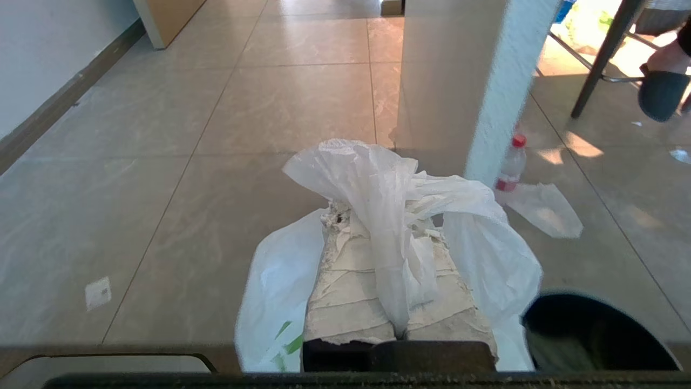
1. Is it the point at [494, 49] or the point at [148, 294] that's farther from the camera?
The point at [148, 294]
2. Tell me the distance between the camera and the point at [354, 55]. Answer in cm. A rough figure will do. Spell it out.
One hundred sixty-five centimetres
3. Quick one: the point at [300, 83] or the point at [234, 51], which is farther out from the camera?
The point at [234, 51]
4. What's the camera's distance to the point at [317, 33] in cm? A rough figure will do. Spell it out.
One hundred eighty-five centimetres
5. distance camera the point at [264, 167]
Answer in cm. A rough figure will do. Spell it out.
One hundred thirteen centimetres
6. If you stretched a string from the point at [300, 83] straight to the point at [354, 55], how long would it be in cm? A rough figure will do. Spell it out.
Thirty-four centimetres
